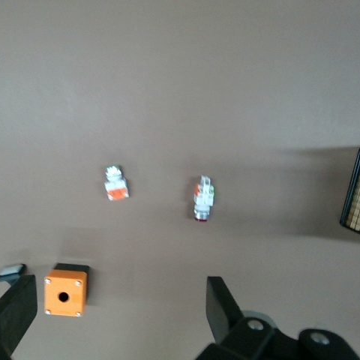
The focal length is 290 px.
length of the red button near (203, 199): 8.5 cm
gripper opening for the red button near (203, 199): 3.7 cm
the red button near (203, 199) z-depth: 53.6 cm
